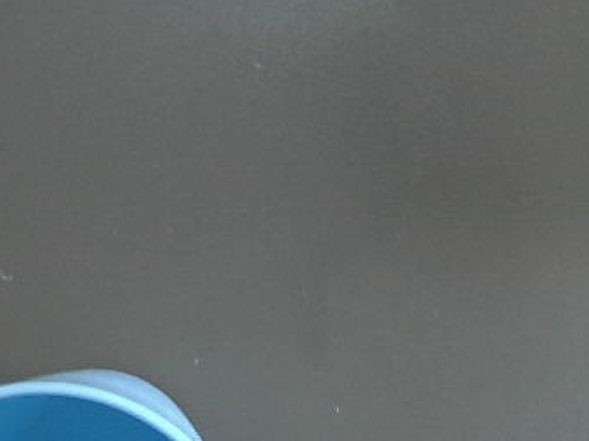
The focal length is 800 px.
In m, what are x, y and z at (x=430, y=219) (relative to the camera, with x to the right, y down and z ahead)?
(0.038, 0.000, 0.230)

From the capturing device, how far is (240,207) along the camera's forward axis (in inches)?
8.83

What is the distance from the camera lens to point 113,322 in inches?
8.62

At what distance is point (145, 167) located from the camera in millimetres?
222

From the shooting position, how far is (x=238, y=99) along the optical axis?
8.87 inches

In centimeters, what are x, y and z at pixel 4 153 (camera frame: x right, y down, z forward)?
(-8.1, -1.9, 21.7)

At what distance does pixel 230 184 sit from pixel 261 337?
0.043 m

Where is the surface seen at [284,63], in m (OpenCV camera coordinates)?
(-0.003, -0.045, 0.227)

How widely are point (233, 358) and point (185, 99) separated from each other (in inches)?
2.89

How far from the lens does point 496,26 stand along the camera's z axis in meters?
0.235

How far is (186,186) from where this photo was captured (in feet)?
0.731

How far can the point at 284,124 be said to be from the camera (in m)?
0.227

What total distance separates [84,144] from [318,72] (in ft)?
0.228

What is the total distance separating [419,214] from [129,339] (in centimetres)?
8.8

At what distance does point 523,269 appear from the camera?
0.233 m

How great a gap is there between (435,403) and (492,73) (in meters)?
0.094

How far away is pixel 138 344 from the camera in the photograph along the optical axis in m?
0.220

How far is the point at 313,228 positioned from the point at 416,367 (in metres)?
0.047
